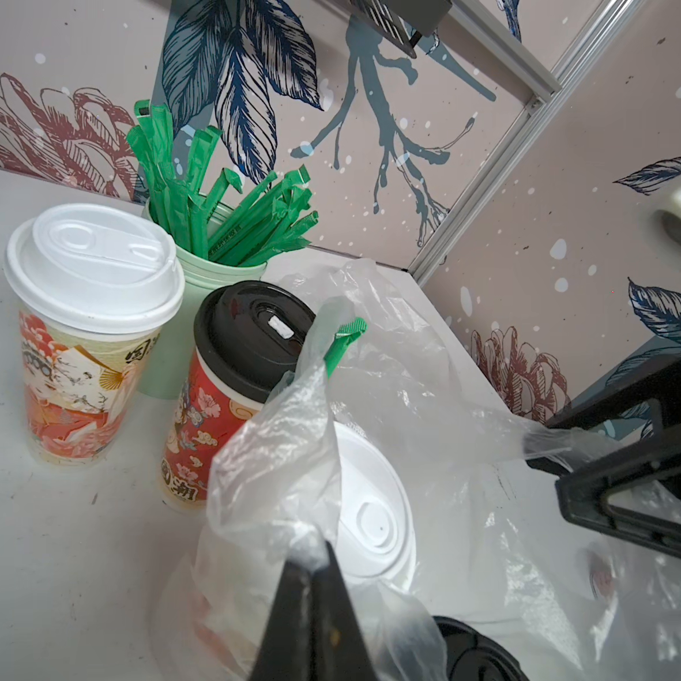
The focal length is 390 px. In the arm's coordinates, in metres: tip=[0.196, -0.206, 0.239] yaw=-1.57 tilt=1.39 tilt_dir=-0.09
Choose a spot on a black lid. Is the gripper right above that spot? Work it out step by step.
Black lid: pixel (246, 352)
Going straight down, the gripper lands: below the image
Error right in the image ≈ -0.011 m
Error up in the image ≈ 0.118 m
Image right, in the arm's axes = (cos(yaw), sin(yaw)) = (cos(-1.57), sin(-1.57)) = (0.001, -1.000)
Image up, in the arm's axes = (-sin(yaw), cos(yaw)) = (1.000, 0.001)
Move = error right × image right + error up × image up = -0.011 × (0.001, -1.000) + 0.118 × (1.000, 0.001) = (0.118, 0.011) m
New position = tip + move = (0.196, -0.206) + (0.118, 0.011) = (0.314, -0.195) m
Length of the move = √(0.118² + 0.011²) = 0.119 m
Lined up (within 0.02 m)? 0.119 ≥ 0.02, so no
